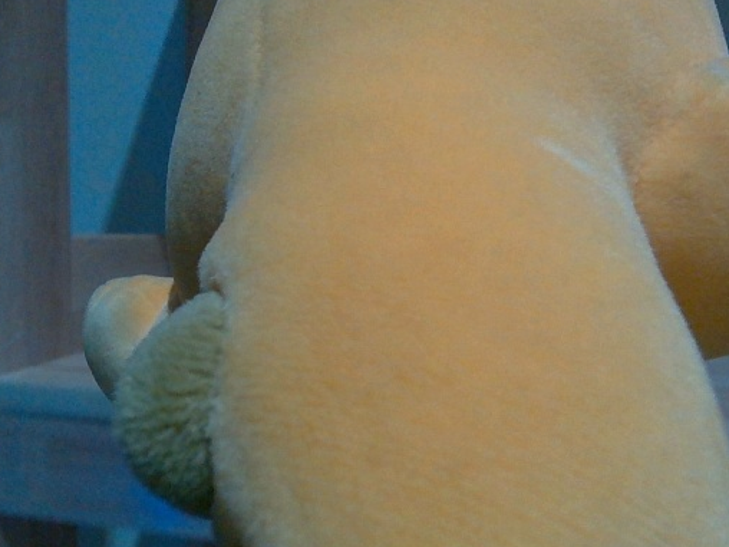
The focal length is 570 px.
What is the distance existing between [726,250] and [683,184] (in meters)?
0.012

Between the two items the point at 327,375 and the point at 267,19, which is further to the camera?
the point at 267,19

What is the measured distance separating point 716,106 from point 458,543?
0.075 metres

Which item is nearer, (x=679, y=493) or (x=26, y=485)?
(x=679, y=493)

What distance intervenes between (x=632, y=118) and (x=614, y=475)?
0.054 m

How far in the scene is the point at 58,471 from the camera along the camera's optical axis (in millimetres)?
294

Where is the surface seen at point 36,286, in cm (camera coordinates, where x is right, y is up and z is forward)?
(-18.2, -0.7, 32.3)

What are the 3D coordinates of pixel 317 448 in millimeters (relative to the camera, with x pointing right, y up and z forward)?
(-5, -19, 62)

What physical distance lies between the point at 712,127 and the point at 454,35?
42 millimetres

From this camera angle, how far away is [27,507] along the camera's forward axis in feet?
0.989

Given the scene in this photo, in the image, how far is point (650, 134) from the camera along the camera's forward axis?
0.285ft

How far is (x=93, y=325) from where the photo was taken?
16.5 centimetres

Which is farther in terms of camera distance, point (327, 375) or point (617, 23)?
point (617, 23)

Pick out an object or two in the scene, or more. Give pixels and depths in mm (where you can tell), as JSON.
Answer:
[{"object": "wooden shelf board", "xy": [33, 417], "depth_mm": 295}, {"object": "plush animal", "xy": [449, 302]}]

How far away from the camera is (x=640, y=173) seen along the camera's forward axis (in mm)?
87

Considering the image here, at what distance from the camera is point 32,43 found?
315 millimetres

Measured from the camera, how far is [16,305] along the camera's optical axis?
31.3 centimetres

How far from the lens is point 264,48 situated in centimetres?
9.1
